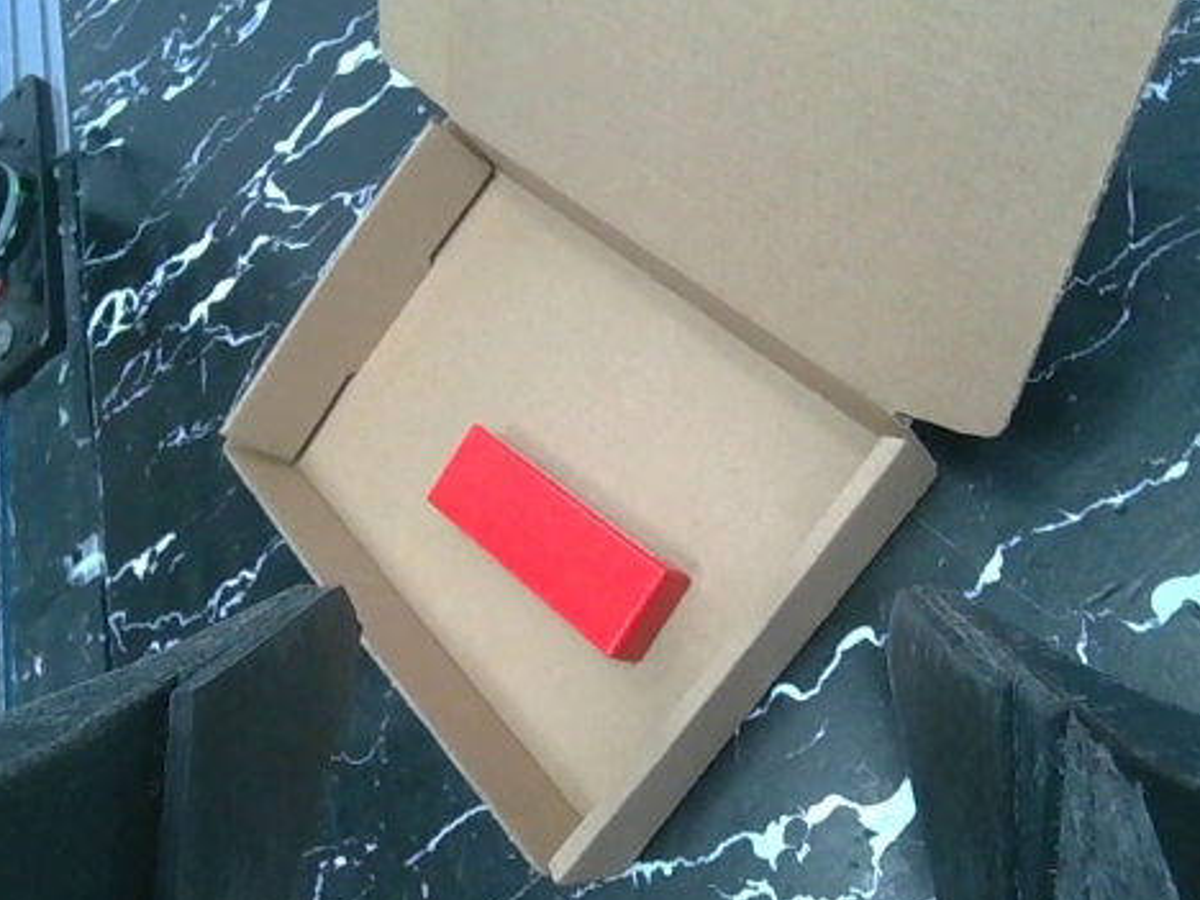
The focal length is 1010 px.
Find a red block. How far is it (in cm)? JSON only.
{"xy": [591, 573], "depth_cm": 27.0}
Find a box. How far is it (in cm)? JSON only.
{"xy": [750, 201], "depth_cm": 23.5}
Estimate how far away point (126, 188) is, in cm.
48.5
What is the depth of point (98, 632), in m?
0.412
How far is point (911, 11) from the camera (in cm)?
18.6
